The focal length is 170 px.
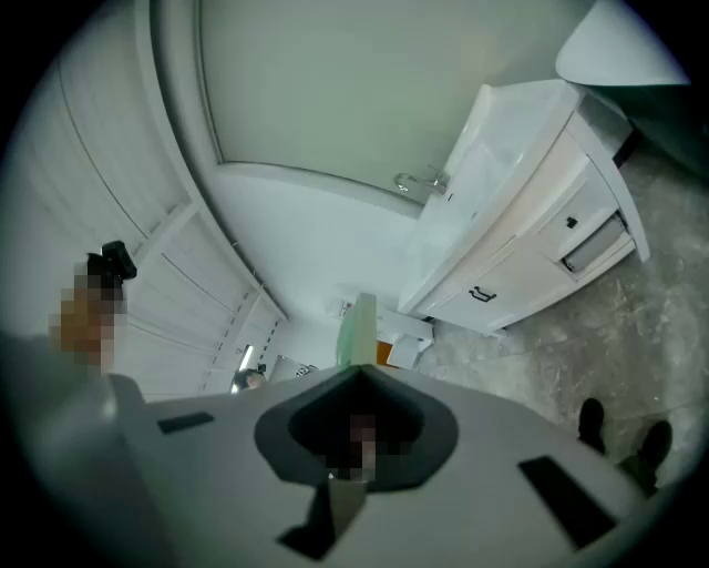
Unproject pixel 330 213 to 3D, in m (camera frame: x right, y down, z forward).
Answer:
(-0.188, -0.491, 1.142)

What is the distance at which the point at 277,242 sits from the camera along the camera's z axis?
5.191ft

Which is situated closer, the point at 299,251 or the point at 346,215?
the point at 346,215

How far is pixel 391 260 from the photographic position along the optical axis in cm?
137.5

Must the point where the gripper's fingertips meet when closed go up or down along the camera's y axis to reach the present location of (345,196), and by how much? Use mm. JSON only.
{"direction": "up", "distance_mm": 600}

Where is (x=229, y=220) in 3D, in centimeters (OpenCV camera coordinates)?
(-134.5, -65.5, 146.3)

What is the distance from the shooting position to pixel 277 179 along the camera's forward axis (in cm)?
100.4

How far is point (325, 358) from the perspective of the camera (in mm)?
3187

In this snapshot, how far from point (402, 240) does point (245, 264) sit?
2.192 m

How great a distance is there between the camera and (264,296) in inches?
104.86

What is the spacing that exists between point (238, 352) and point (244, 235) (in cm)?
214.7

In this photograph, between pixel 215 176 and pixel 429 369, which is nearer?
pixel 215 176

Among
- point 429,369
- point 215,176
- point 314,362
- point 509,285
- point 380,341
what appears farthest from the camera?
point 314,362

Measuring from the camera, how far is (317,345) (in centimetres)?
329.1

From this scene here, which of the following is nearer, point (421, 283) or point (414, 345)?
point (421, 283)

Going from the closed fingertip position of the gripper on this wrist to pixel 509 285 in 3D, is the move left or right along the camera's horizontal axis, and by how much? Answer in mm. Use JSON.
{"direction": "right", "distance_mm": 634}

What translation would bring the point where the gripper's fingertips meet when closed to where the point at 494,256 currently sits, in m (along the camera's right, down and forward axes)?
(0.471, -0.138, 0.361)

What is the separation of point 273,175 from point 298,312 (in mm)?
2702

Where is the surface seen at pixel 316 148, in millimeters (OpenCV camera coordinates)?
(-264, -873, 904)

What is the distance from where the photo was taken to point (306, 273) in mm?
1920

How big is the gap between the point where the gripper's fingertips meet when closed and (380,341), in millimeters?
2264

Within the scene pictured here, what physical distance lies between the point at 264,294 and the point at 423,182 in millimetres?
2777

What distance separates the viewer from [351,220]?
114.6cm

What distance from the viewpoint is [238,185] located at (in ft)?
3.566

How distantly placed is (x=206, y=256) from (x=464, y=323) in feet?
8.529

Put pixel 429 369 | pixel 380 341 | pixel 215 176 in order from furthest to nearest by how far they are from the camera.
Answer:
pixel 380 341 > pixel 429 369 > pixel 215 176

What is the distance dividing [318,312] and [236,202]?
2.120 m
